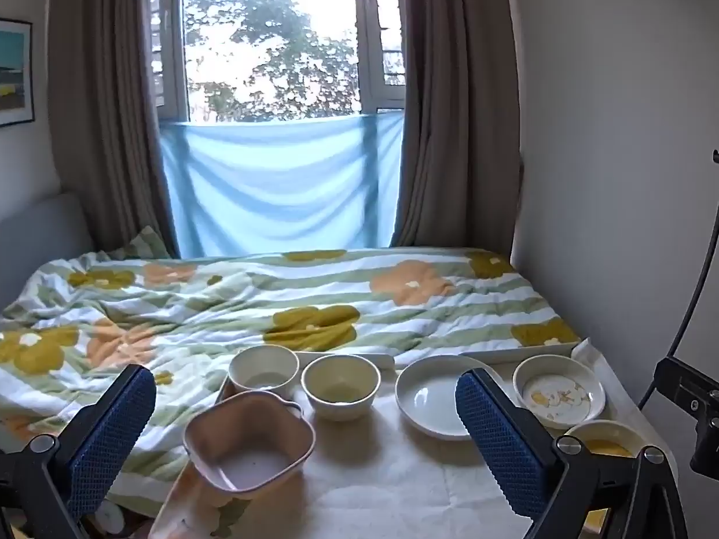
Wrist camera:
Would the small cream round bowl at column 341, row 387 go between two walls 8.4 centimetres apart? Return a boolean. False
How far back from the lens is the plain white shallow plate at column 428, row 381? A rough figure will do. 55 centimetres
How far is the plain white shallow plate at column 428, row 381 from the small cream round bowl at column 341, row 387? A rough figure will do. 15 centimetres
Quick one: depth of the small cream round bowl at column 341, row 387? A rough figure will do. 54 centimetres
